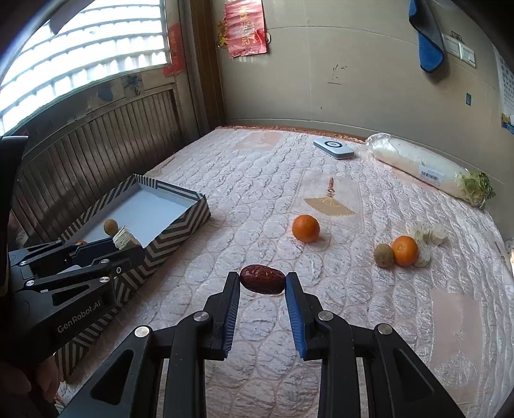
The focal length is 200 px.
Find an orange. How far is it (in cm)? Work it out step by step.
Location: (305, 227)
Edges: (293, 224), (319, 232)
Size in the image = √((319 − 293)² + (232 − 224)²) = 27 px
Real size ≈ 3.0 cm
Distance = focal length × real size / size in the image = 200 × 3.0 / 27 = 22.2 cm
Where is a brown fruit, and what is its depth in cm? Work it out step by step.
Location: (261, 279)
Edges: (259, 293), (265, 265)
Size in the image = √((265 − 259)² + (293 − 265)²) = 29 px
Real size ≈ 1.8 cm
Distance = focal length × real size / size in the image = 200 × 1.8 / 29 = 12.4 cm
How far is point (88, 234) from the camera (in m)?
0.272
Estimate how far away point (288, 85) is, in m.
0.597
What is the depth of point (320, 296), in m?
0.174
